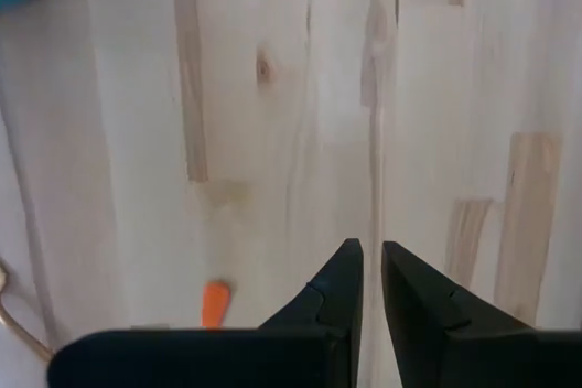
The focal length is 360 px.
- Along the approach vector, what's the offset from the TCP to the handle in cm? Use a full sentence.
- Ignoring sideways offset, the handle is ahead of the fingertips along the tool axis by 8.2 centimetres.
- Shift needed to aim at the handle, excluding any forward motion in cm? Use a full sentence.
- For the TCP to aim directly at the handle, the required in-plane correction is 21.8 centimetres to the left and 9.0 centimetres down.
